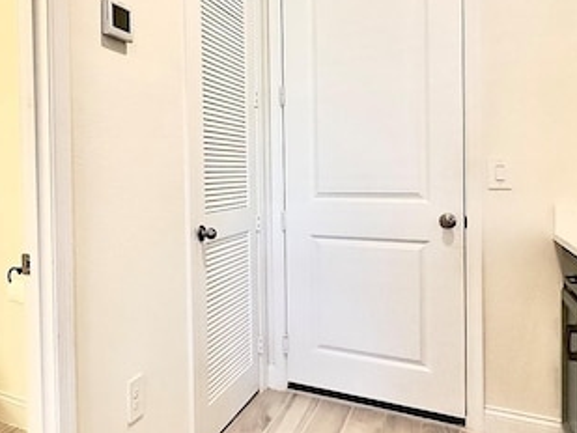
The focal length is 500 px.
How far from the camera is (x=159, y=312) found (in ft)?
5.42

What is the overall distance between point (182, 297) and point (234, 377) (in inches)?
25.2

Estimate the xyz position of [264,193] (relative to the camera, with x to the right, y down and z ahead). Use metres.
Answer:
(-0.14, -0.12, 2.54)

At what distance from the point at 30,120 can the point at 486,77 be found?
1825 mm

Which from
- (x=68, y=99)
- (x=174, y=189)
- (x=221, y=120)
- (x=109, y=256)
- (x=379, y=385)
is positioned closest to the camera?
(x=68, y=99)

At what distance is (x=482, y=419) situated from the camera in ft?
7.75

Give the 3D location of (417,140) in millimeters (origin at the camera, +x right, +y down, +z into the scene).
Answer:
(512, -333, 2331)

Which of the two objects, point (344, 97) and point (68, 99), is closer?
point (68, 99)

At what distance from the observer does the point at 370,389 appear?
2.51 metres

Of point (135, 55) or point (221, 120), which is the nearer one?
point (135, 55)

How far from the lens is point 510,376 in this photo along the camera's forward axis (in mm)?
2337

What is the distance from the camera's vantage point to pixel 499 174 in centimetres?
227

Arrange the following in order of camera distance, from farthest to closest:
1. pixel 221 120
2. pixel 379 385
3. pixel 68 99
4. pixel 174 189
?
pixel 379 385 → pixel 221 120 → pixel 174 189 → pixel 68 99

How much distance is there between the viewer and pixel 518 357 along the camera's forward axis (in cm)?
232

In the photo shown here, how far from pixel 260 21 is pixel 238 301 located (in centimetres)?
136

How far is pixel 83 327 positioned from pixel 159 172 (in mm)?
580

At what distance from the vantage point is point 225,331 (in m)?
2.16

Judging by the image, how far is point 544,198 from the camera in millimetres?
2241

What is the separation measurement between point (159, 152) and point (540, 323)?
1642 mm

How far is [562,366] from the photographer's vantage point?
2194 millimetres

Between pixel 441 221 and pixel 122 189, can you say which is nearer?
pixel 122 189

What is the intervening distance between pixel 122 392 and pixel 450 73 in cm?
179

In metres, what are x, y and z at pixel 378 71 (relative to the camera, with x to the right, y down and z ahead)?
(0.37, -0.65, 2.36)
